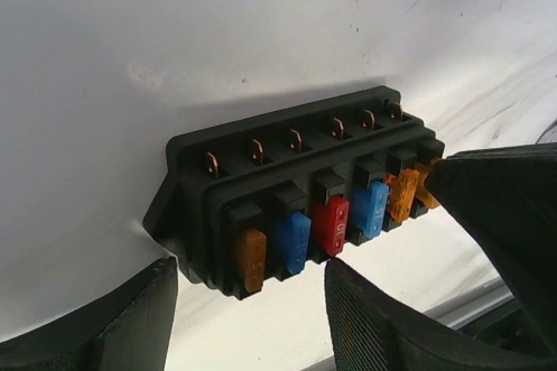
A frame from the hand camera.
Give the horizontal offset in the image from the fingertips to the small orange fuse located at (251, 249). Reply in plain English.
For the small orange fuse located at (251, 249): 0.7 centimeters right.
